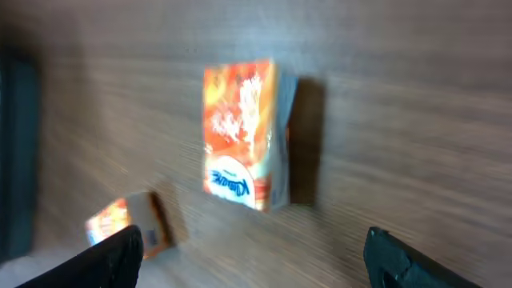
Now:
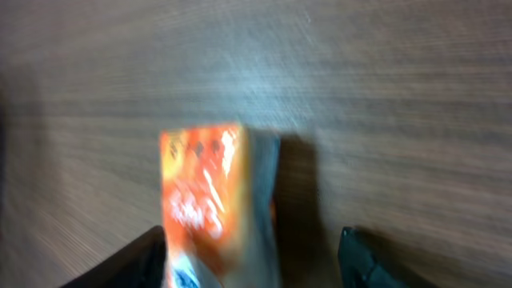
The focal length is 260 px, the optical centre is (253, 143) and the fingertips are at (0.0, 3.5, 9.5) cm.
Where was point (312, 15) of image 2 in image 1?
out of view
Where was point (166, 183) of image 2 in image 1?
[208, 107]
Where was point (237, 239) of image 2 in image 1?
[261, 143]
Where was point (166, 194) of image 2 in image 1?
[207, 115]
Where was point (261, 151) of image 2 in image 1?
[284, 83]
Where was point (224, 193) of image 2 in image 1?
[256, 110]
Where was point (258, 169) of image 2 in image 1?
[281, 96]
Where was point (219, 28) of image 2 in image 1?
out of view
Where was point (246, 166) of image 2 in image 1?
[274, 90]
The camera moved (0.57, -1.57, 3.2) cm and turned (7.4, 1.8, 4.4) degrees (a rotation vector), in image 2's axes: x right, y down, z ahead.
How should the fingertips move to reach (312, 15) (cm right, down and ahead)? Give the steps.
Same point in image 1: out of view, so can't triangulate
Depth: about 10.7 cm
Right of the camera = (x - centre x) * depth / focal length = (312 - 253) * 10.7 / 260 = 2.4 cm
Down from the camera = (y - centre y) * depth / focal length = (15 - 143) * 10.7 / 260 = -5.3 cm
From the fingertips = (right, down, depth) - fingertips = (2.4, -5.3, 10.7) - (0.0, 3.5, 9.5) = (2.4, -8.8, 1.2) cm
Would closing now pinch that exact spot? no
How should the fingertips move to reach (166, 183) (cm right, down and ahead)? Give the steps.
Same point in image 1: (208, 107)
Lens distortion: small
With the camera's turn undone = (208, 107) rotated by (-7.4, -1.8, -4.4) degrees = (199, 145)
Parallax in y = 145 - 183 = -38 px
Pixels from centre = 145 - 143 = 2 px
Depth = (focal length * move down - pixels from centre * move ahead) / parallax = (260 * (-1.57) - 2 * 3.2) / (-38) = (-408.2 - 6.4) / (-38) = -414.6 / (-38) = 10.9 cm
Right of the camera = (x - centre x) * depth / focal length = (166 - 253) * 10.9 / 260 = -3.6 cm
Down from the camera = (y - centre y) * depth / focal length = (183 - 143) * 10.9 / 260 = 1.7 cm
From the fingertips = (right, down, depth) - fingertips = (-3.6, 1.7, 10.9) - (0.0, 3.5, 9.5) = (-3.6, -1.8, 1.4) cm
Would closing now pinch that exact spot? no
